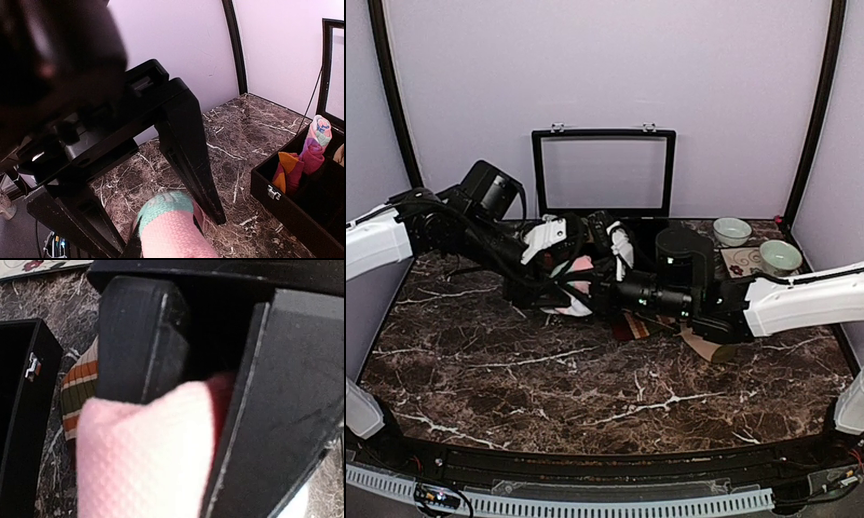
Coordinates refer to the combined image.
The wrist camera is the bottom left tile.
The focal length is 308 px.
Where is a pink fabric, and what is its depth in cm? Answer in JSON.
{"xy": [140, 489], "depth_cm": 5.1}
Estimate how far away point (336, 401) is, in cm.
4.4
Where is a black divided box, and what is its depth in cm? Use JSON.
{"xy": [20, 453], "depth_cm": 30.7}
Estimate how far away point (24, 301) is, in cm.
46.0
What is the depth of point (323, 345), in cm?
4.6
